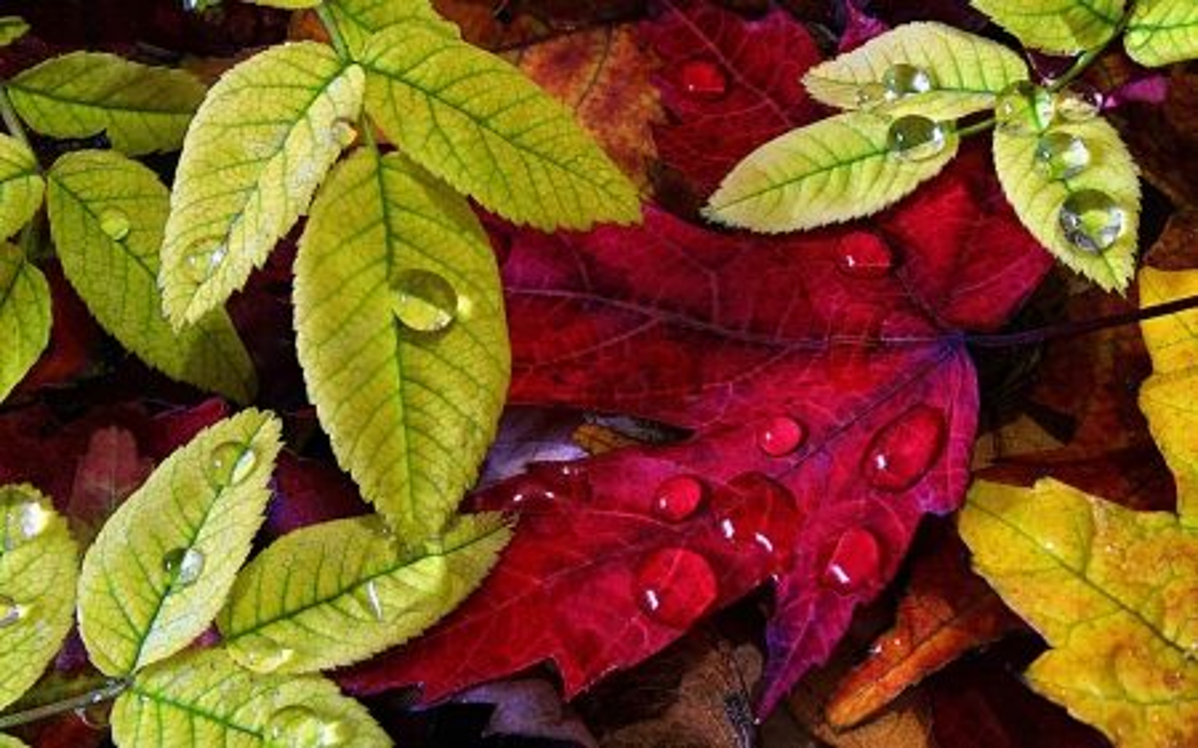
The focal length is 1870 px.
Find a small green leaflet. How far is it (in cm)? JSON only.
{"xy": [400, 336], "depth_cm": 18.6}
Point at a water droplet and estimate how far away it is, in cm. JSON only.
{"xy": [906, 448], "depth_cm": 20.5}
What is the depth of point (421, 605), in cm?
19.7
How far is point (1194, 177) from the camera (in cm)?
22.5
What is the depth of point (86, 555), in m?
0.20
